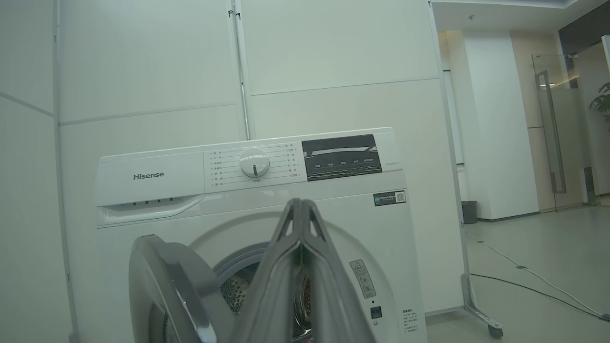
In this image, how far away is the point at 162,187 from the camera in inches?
16.02

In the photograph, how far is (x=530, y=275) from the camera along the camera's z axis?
145.5cm

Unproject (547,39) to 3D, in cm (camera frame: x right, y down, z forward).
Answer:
(358.7, -216.4, 322.8)

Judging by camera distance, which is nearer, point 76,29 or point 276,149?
point 276,149

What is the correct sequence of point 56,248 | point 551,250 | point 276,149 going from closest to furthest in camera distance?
point 276,149 < point 56,248 < point 551,250

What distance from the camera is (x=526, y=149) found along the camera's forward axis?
310.4 centimetres

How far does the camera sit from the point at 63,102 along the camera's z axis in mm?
956

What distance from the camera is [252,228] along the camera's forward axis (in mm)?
433

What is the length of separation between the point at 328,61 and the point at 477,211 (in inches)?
125.36

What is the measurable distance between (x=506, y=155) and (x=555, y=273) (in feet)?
7.131

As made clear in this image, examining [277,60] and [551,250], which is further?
[551,250]

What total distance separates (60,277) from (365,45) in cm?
162.5

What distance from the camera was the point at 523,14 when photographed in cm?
286.6

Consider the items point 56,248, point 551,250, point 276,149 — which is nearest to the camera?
point 276,149

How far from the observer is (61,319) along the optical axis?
869 millimetres

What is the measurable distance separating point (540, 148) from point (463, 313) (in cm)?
338.3

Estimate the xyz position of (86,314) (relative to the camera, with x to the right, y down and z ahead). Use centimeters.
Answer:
(-94.7, 56.2, 94.3)

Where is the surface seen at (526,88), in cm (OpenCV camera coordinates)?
(310.6, -134.8, 315.4)

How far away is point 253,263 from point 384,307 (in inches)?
10.82

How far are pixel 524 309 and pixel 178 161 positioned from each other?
5.398 ft

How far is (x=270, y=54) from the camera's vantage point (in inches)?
40.20

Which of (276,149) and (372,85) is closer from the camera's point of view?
(276,149)

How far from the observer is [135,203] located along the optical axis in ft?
1.331
